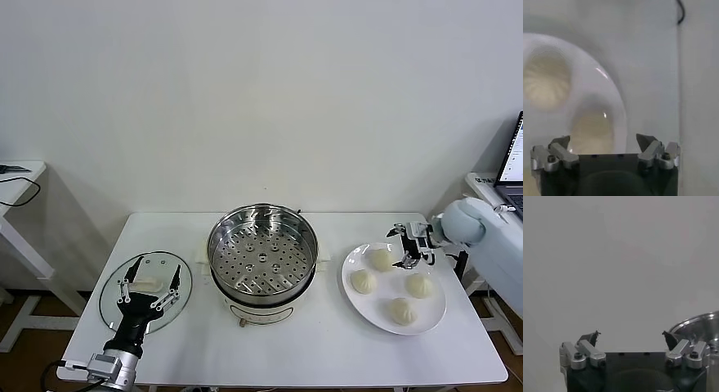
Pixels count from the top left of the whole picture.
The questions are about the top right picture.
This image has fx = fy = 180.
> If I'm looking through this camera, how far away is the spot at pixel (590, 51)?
Looks like 34.0 centimeters.
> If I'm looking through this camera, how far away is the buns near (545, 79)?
Looks like 28.4 centimeters.
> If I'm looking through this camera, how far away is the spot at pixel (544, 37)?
Looks like 27.5 centimeters.
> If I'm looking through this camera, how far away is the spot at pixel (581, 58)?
Looks like 30.9 centimeters.
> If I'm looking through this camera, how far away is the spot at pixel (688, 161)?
Looks like 44.7 centimeters.
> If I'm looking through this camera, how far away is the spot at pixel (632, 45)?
Looks like 39.3 centimeters.
